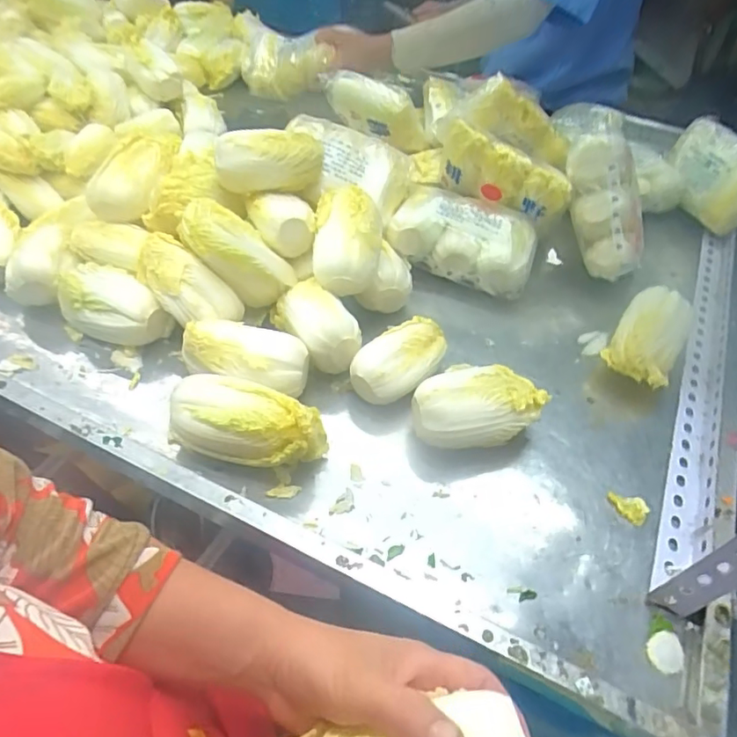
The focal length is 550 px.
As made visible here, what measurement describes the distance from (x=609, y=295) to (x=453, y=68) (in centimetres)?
54.3

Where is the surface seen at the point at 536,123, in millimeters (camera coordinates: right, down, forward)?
(236, -344, 776)

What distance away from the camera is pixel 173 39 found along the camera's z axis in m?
1.11

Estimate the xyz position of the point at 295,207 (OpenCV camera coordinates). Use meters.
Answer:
(-0.086, -0.187, 0.646)

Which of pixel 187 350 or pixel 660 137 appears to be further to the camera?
pixel 660 137

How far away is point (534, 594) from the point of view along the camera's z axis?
462 mm

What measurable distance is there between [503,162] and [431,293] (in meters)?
0.20

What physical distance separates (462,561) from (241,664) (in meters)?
0.23

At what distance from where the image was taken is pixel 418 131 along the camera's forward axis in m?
0.80

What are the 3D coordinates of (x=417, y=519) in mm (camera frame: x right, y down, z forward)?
(45, 139, 508)

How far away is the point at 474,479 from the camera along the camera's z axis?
21.42 inches

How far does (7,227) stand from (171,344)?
0.887 feet

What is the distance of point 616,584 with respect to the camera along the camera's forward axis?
475mm

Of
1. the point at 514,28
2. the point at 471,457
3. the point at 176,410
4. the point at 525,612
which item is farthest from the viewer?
the point at 514,28

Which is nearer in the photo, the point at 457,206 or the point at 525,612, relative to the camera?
the point at 525,612

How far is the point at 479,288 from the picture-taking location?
2.363 ft

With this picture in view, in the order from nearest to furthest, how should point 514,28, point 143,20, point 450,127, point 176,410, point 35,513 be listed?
1. point 35,513
2. point 176,410
3. point 450,127
4. point 514,28
5. point 143,20

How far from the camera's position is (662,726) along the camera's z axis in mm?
385

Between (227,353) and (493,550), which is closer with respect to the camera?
(493,550)

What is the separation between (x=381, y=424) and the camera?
588mm

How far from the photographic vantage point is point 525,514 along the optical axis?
20.38 inches

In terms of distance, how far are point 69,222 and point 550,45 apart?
32.17 inches

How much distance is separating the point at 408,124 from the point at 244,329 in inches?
16.45
